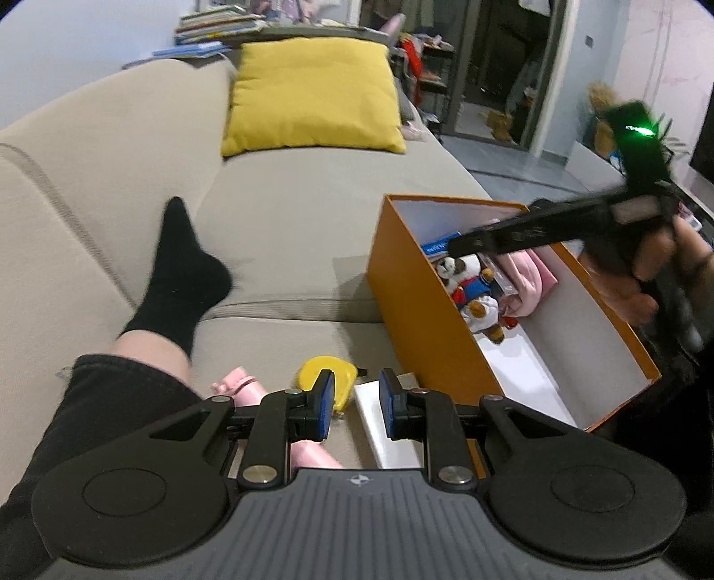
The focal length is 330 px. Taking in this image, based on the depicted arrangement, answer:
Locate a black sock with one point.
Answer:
[179,277]

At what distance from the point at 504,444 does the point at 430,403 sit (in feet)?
0.096

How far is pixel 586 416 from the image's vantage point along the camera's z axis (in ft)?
0.944

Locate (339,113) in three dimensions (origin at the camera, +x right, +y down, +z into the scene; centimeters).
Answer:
(-4.2, -44.0, 72.3)

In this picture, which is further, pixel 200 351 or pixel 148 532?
pixel 200 351

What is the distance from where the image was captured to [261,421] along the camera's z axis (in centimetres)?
8.4

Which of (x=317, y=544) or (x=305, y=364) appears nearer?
(x=317, y=544)

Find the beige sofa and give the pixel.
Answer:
(290,214)

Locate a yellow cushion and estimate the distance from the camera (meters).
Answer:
(313,98), 0.726 meters

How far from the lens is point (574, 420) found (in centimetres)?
29.5

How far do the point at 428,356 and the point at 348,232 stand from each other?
271mm

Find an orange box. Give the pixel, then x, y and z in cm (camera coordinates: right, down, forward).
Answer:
(429,321), at (6.3, 2.2, 29.3)

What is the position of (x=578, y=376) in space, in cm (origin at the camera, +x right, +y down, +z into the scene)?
(24.4, 8.8, 30.8)

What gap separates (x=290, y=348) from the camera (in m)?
0.354

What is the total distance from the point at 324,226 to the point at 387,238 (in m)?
0.182

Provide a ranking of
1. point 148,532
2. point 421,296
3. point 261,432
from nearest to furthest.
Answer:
point 148,532 → point 261,432 → point 421,296

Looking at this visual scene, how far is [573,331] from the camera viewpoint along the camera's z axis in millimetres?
323

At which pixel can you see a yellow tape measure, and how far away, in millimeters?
[344, 374], 309 millimeters

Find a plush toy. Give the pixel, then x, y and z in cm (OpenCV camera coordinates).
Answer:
[475, 290], at (12.2, -0.7, 33.2)

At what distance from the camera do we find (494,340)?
35.6 centimetres

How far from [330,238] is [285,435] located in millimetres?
434

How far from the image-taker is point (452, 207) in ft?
1.202

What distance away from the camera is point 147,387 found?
209 mm
